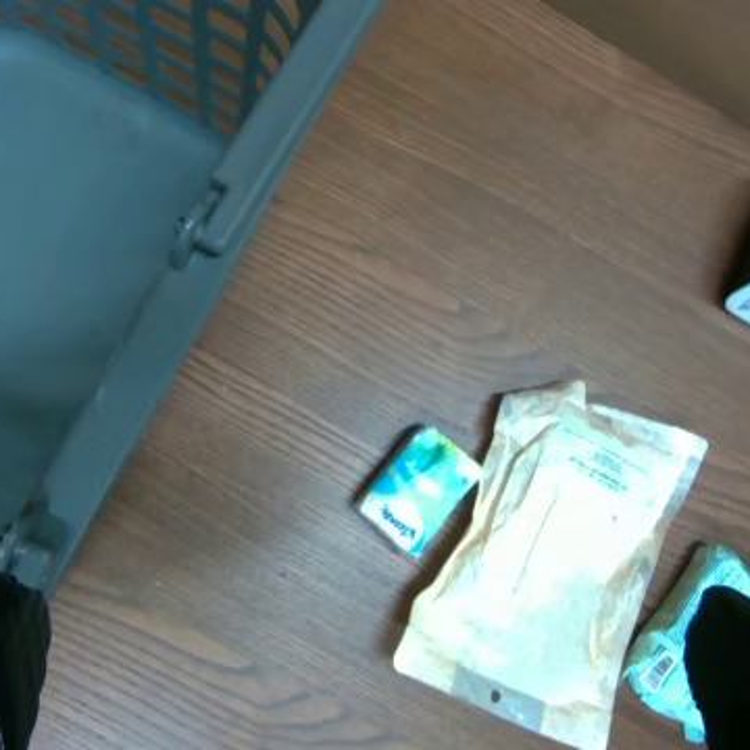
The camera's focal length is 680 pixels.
Estimate how far the pale green packet located at (655, 665) sits to the left or right of the gripper tips. A rough figure will do.
Answer:
right 8 inches
In this wrist-cam shot, is the small teal packet located at (428, 478) right of the fingers?
Answer:
yes
Give the along-axis distance from the fingertip plane to the pale green packet located at (655, 665). A rough figure will do.
Answer:
10 inches
The beige pouch sideways from the fingers: how far? A rough figure will do.
Answer:
right 4 inches
How far forward is the beige pouch, measured from the fingertips along where the gripper points? A rough figure will do.
Answer:
10 inches
What is the forward (approach-axis) distance from the jaw tips to the small teal packet located at (428, 478)? A rough figure will do.
Answer:
12 inches
